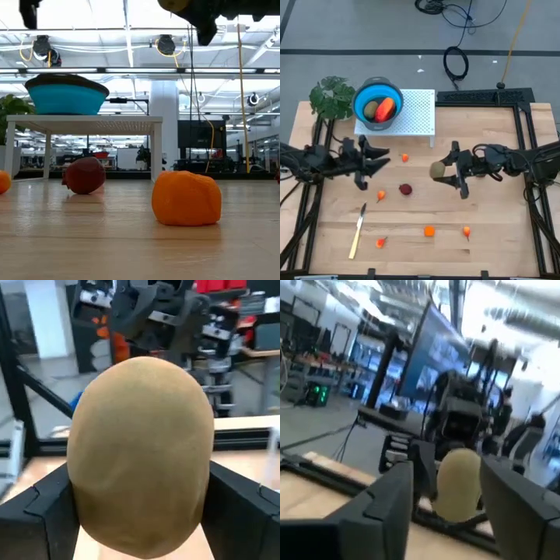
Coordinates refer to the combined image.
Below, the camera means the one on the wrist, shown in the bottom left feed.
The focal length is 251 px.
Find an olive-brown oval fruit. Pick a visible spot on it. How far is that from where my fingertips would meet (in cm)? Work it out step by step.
Where the fingertips would meet: pixel (135, 464), depth ≈ 10.9 cm
Olive-brown oval fruit: pixel (141, 442), depth ≈ 6.7 cm
Forward = object depth − fingertip depth = 6.7 − 10.9 = -4.2 cm
Right of the fingertips ≈ -0.2 cm
Down from the fingertips ≈ -1.3 cm
Distance = √(forward² + right² + down²) = √((-4.2)² + (-0.2)² + (-1.3)²) = 4.4 cm
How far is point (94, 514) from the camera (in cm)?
7.8
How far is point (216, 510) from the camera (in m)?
0.080
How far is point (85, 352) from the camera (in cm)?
444.8
